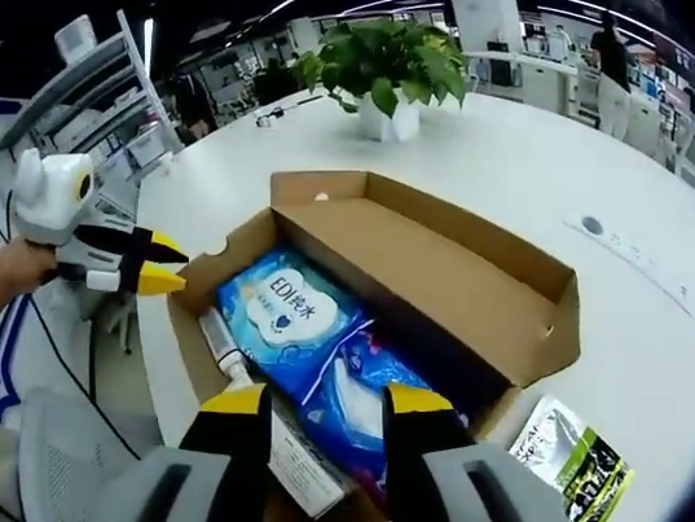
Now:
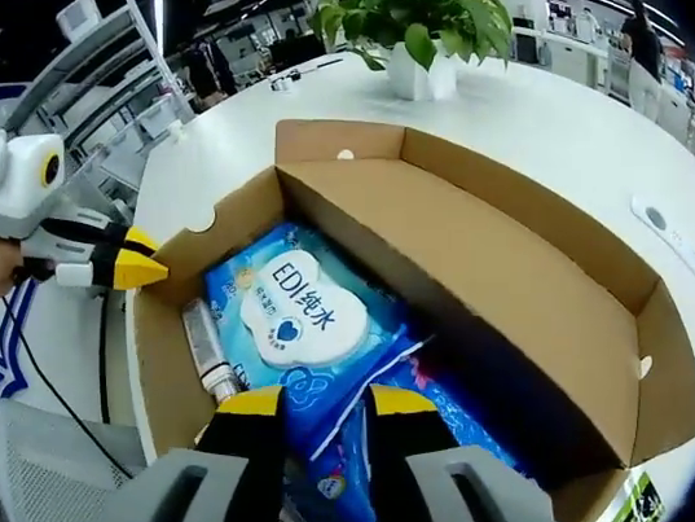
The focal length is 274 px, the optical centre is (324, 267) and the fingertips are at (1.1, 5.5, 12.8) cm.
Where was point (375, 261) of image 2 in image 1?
[345, 275]
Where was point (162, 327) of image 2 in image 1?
[187, 325]
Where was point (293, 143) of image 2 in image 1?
[283, 189]
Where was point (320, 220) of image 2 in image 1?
[304, 247]
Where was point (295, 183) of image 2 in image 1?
[286, 221]
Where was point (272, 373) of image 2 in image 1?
[272, 351]
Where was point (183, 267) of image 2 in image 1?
[199, 283]
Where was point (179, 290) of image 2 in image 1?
[195, 300]
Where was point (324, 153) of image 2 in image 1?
[306, 197]
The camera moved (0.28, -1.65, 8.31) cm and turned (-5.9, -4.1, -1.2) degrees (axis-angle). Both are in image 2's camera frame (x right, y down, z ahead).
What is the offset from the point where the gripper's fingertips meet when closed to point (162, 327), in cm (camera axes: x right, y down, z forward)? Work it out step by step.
Same point in image 1: (187, 325)
Lens distortion: too large to triangulate
Estimated depth: about 18.3 cm
Right of the camera: about -12.7 cm
Down from the camera: about 4.7 cm
From the fingertips = (right, down, depth) - fingertips = (-12.7, 4.7, 18.3) - (1.1, 5.5, 12.8) = (-13.8, -0.8, 5.5) cm
Would the fingertips close on that exact spot? no
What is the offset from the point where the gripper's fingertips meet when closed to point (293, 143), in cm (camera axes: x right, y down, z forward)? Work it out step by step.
Same point in image 1: (283, 189)
Lens distortion: too large to triangulate
Estimated depth: about 21.4 cm
Right of the camera: about -2.7 cm
Down from the camera: about -10.6 cm
From the fingertips = (right, down, depth) - fingertips = (-2.7, -10.6, 21.4) - (1.1, 5.5, 12.8) = (-3.8, -16.1, 8.6) cm
Would the fingertips close on that exact spot? no
